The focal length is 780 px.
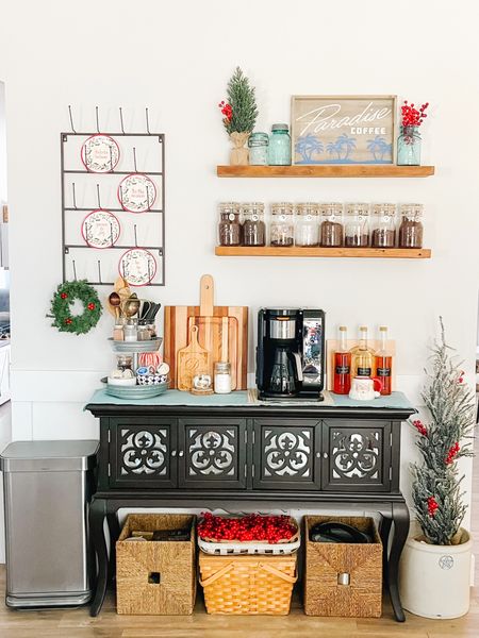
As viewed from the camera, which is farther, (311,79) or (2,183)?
(2,183)

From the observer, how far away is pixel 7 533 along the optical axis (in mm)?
3146

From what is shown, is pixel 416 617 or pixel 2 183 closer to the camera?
pixel 416 617

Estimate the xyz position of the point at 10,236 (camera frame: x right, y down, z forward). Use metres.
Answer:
(-1.01, -0.36, 3.40)

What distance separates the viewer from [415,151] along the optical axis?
10.6ft

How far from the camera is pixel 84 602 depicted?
319cm

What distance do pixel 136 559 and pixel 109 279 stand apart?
1.20m

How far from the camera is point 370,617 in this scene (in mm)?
3143

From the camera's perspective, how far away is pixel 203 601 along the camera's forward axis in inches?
129

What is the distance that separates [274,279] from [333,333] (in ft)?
1.16

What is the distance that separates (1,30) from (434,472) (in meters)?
2.63

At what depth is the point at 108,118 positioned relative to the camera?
11.0ft

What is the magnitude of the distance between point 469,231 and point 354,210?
51 centimetres

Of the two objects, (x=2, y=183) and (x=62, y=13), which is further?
(x=2, y=183)

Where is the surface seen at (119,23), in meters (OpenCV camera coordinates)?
(-0.51, -1.27, 3.32)

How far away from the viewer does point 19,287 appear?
11.3ft

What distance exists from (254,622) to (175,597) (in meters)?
0.34

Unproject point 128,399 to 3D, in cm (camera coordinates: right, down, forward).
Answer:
(-45, 32, 313)

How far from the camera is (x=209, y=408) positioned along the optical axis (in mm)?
3055

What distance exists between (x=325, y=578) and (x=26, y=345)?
164 centimetres

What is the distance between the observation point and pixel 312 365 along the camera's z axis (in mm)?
3162
